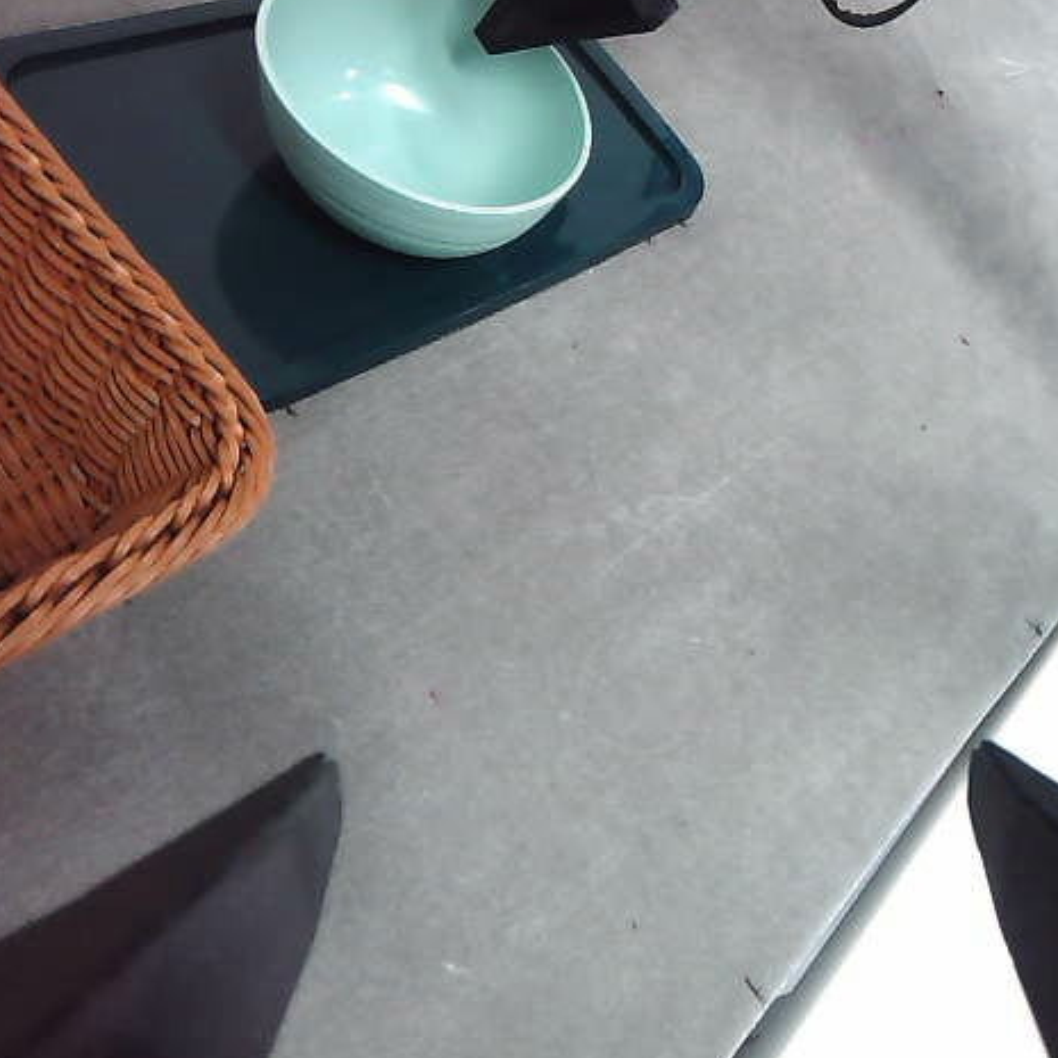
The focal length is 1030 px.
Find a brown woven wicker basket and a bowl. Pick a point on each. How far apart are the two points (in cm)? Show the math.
Brown woven wicker basket: pixel (92, 447), depth ≈ 30.4 cm
Bowl: pixel (431, 142), depth ≈ 43.0 cm
Difference in the image plane ≈ 15.4 cm
Depth difference = 43.0 - 30.4 = 12.6 cm
Straight-line distance = √(difference in the image plane² + depth difference²) = √(15.4² + 12.6²) = 19.9 cm
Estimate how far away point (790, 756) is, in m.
0.39
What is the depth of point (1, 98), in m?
0.29
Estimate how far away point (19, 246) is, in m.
0.29
